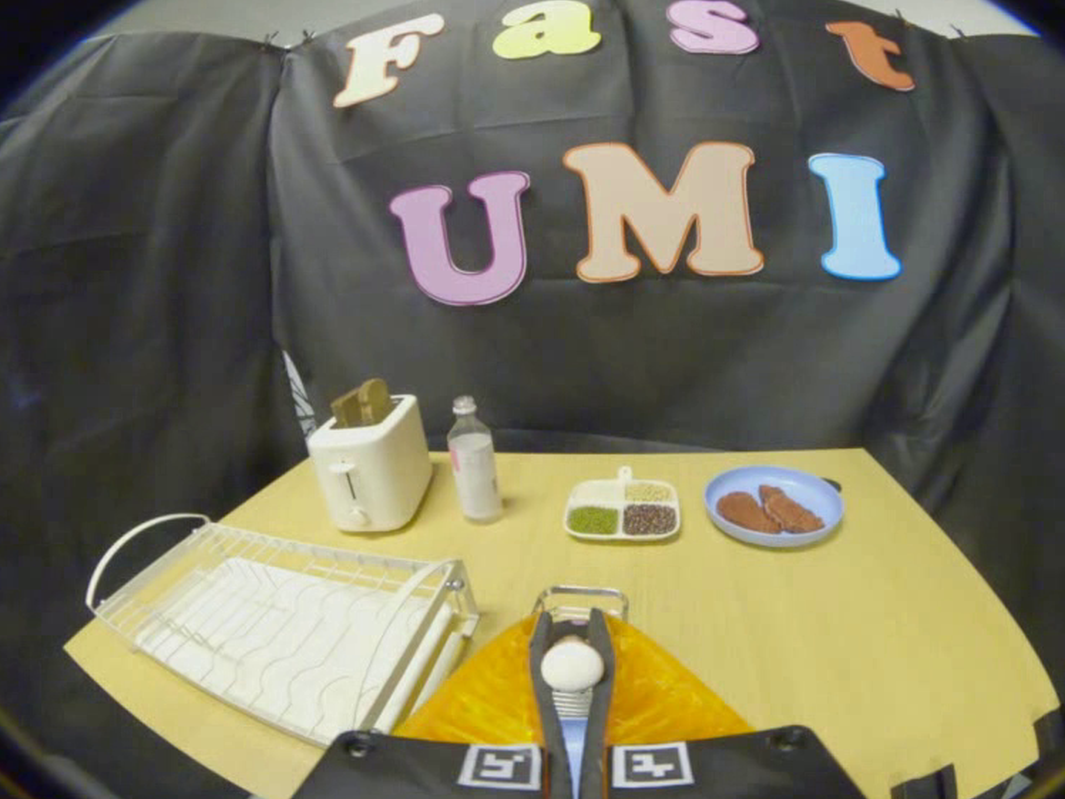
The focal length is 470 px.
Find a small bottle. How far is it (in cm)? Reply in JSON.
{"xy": [473, 445], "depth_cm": 61.0}
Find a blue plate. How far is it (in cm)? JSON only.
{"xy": [815, 494], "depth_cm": 60.9}
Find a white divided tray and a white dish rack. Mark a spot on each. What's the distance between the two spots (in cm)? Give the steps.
White divided tray: at (618, 492), depth ≈ 68.5 cm
White dish rack: at (309, 630), depth ≈ 41.3 cm
Difference in the image plane ≈ 38.8 cm
Depth difference = 68.5 - 41.3 = 27.2 cm
Total distance = √(difference in the image plane² + depth difference²) = √(38.8² + 27.2²) = 47.4 cm
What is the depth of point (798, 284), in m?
0.750
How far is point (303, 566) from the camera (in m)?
0.530
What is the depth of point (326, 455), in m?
0.565
